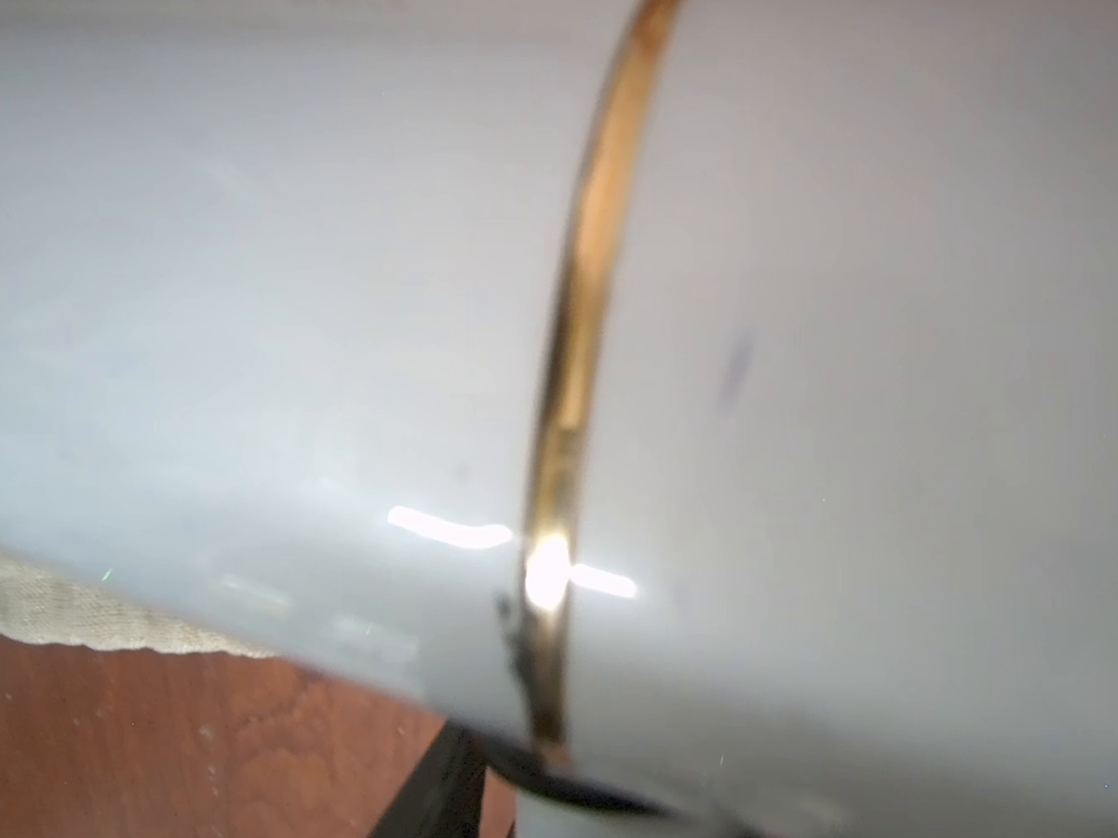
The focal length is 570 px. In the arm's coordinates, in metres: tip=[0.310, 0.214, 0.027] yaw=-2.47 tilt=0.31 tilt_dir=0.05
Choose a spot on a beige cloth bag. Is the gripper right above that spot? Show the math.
Beige cloth bag: at (13, 599)
Where the gripper would land: (641, 664)
Offset right in the image ≈ -0.174 m
Offset up in the image ≈ -0.013 m (measured in the arm's xy plane; from this camera angle, the point appears above the landing spot)
Image right, in the arm's axes = (cos(yaw), sin(yaw)) = (cos(-2.47), sin(-2.47)) = (-0.783, -0.622)
Image up, in the arm's axes = (-sin(yaw), cos(yaw)) = (0.622, -0.783)
Move = offset right × image right + offset up × image up = -0.174 × (-0.783, -0.622) + (-0.013) × (0.622, -0.783) = (0.128, 0.118) m
Target = tip + move = (0.310, 0.214) + (0.128, 0.118) = (0.438, 0.332) m
Distance to move = √(0.128² + 0.118²) = 0.174 m
Lined up (within 0.02 m)? 0.174 ≥ 0.02, so no
